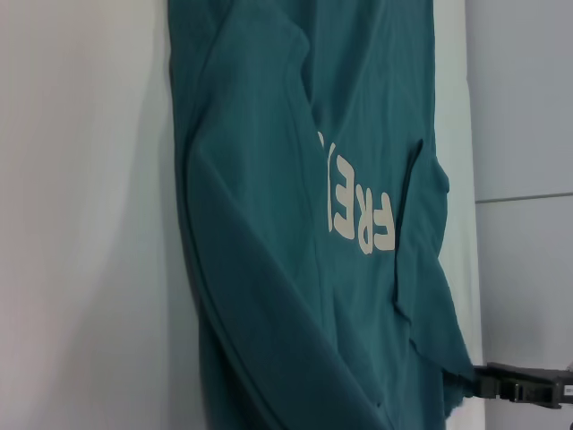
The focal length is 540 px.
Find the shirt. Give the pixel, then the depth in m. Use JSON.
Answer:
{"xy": [295, 252], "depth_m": 0.277}

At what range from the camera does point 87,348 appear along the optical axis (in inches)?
6.69

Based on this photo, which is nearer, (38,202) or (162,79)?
(38,202)

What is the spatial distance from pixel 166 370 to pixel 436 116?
1.808 feet

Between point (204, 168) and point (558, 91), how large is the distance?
848mm

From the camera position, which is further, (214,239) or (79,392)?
(214,239)

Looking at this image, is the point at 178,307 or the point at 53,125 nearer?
the point at 53,125

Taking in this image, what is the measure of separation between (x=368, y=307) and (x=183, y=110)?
0.225 m

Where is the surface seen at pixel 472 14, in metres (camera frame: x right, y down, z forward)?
(0.338, -0.361, 0.974)

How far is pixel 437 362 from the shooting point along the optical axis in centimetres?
52.2

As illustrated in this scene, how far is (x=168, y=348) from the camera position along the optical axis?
0.668ft

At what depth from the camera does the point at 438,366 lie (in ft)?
1.735

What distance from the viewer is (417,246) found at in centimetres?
49.0

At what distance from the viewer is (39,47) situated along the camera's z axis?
162mm

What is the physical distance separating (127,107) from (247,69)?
0.185 feet

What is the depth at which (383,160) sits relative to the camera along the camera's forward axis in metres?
0.453

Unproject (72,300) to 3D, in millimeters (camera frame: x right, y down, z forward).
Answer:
(-63, 25, 166)

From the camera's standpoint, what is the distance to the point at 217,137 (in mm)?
216
